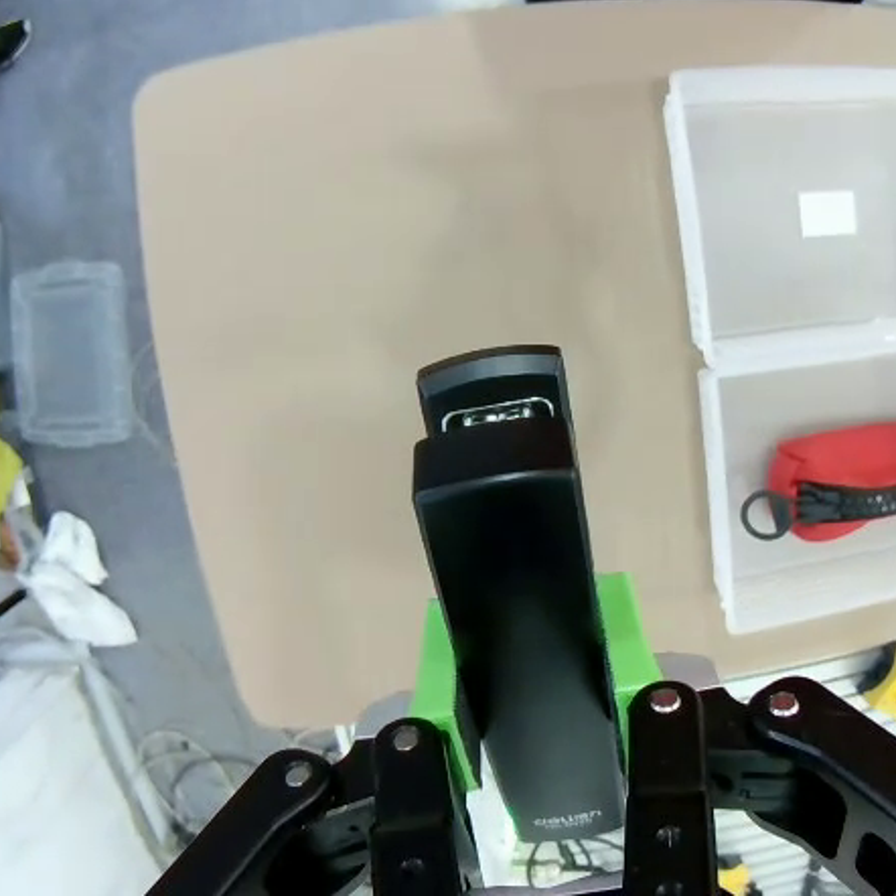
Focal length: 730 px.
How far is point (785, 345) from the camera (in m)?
0.561
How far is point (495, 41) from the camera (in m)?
0.509
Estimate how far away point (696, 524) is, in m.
0.609
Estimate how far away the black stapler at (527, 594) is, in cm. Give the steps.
True span ~ 2.6 cm
Opposite edges: (443, 608), (595, 583)
Apparent span = sqrt((595 - 443)**2 + (608 - 583)**2) = 154 px
Depth = focal length * true span / apparent span = 730 * 2.6 / 154 = 12.3 cm
